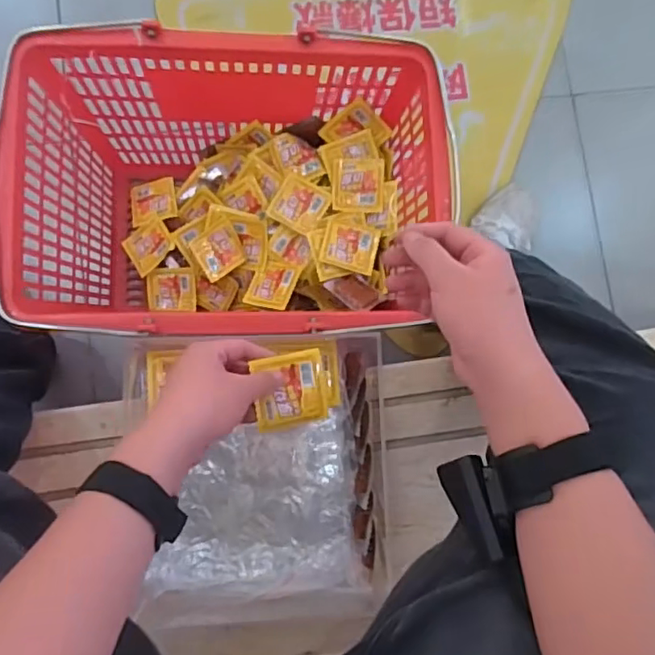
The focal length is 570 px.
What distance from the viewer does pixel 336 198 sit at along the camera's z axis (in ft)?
2.48

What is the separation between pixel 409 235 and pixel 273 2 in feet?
2.26

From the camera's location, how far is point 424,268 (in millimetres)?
400

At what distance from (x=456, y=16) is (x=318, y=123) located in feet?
1.23

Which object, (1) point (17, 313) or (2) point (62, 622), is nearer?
(2) point (62, 622)

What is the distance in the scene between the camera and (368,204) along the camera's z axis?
29.77 inches

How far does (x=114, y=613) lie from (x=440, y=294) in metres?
0.29

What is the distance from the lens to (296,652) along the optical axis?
24.94 inches

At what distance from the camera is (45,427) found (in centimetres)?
65.5

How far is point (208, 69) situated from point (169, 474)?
480mm

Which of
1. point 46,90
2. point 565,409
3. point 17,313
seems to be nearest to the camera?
point 565,409

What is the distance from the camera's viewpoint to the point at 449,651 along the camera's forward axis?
1.274ft

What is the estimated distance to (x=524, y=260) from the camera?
70.9cm

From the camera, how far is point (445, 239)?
0.43 m

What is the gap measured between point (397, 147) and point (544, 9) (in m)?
0.44

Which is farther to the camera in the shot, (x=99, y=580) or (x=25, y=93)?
(x=25, y=93)

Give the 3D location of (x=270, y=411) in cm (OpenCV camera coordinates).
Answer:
(-5.1, 7.5, 51.2)

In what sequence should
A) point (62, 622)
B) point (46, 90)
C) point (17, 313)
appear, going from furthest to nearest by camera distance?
1. point (46, 90)
2. point (17, 313)
3. point (62, 622)

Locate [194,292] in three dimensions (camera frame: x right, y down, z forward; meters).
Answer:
(-0.191, -0.051, 0.822)

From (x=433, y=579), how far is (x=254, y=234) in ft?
1.64

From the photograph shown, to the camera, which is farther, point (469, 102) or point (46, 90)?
point (469, 102)

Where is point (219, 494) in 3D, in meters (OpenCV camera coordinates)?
(-0.114, 0.177, 0.604)

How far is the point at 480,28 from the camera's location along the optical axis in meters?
0.93
